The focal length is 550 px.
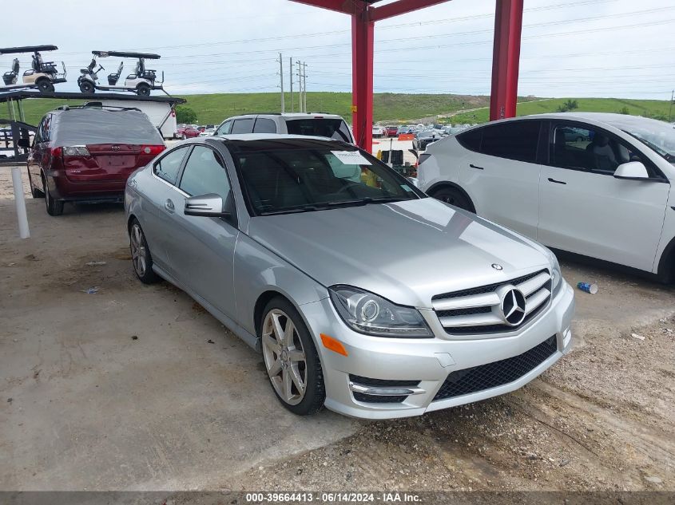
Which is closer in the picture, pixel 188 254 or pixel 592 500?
pixel 592 500

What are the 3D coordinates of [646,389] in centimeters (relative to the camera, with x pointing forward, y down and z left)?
(337, 85, -190)

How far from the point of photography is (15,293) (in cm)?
510

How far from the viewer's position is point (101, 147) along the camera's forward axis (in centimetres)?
827

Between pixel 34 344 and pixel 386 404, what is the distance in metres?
2.79

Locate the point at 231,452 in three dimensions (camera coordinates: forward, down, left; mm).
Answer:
(2703, 991, 525)

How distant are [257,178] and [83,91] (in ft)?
86.8

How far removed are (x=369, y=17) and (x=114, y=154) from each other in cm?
714

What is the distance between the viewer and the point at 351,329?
99.7 inches

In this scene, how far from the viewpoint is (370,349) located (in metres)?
2.48

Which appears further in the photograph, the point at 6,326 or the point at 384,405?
the point at 6,326

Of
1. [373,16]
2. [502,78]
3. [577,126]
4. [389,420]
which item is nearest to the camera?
[389,420]

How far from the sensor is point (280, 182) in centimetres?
372

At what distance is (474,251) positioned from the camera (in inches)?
117

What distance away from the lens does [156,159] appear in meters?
5.16

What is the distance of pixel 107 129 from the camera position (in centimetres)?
880

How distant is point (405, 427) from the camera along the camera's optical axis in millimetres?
2932

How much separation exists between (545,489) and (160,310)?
332cm

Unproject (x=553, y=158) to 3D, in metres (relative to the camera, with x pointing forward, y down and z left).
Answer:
(5.66, -0.97, -2.24)

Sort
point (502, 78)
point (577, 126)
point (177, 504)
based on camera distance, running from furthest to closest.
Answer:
1. point (502, 78)
2. point (577, 126)
3. point (177, 504)

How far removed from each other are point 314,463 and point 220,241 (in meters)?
1.55

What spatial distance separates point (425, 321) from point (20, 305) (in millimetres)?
3862

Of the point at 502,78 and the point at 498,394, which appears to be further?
the point at 502,78
